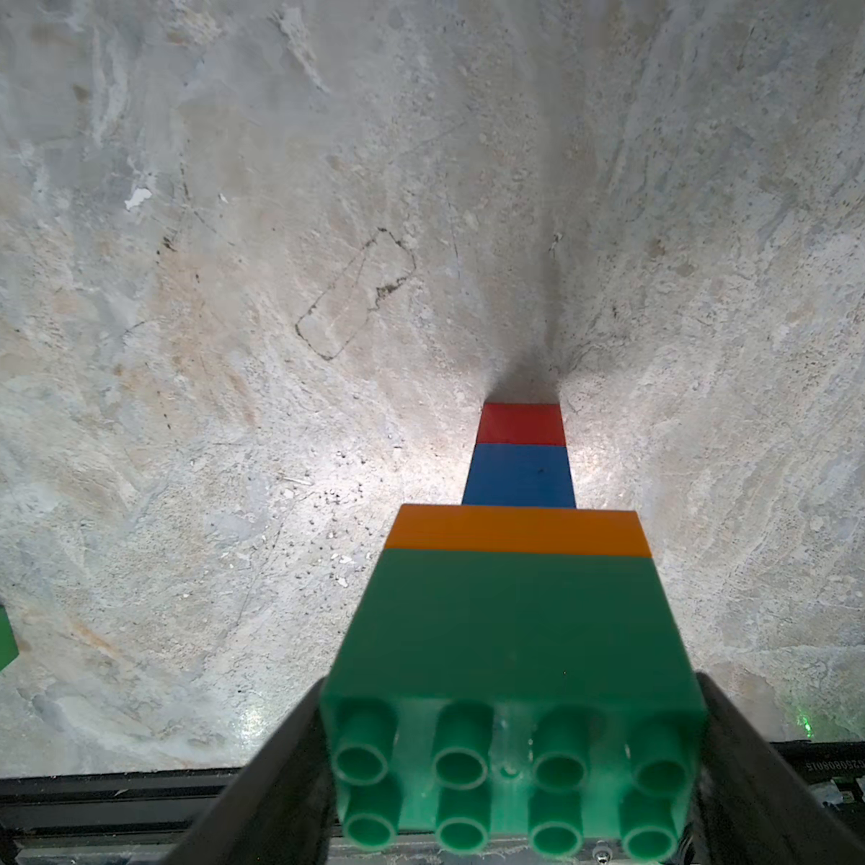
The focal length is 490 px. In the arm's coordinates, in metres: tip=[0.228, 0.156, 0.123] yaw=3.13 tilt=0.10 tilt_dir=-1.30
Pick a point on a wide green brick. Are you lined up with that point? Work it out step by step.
Wide green brick: pixel (517, 635)
Spot straight below the gripper: (508, 704)
Gap right in the picture ≈ 0.001 m
Gap up in the picture ≈ 0.017 m
Picture right, in the arm's axes = (cos(yaw), sin(yaw)) = (cos(3.13), sin(3.13)) = (-1.000, 0.012)
Picture up, in the arm's axes = (-sin(yaw), cos(yaw)) = (-0.012, -1.000)
Move = gap right × picture right + gap up × picture up = 0.001 × (-1.000, 0.012) + 0.017 × (-0.012, -1.000) = (-0.001, -0.017) m
Goal = tip + move = (0.228, 0.156) + (-0.001, -0.017) = (0.227, 0.139) m
Length of the move = √((-0.001)² + (-0.017)²) = 0.017 m
Lined up (within 0.02 m)? 0.017 < 0.02, so yes
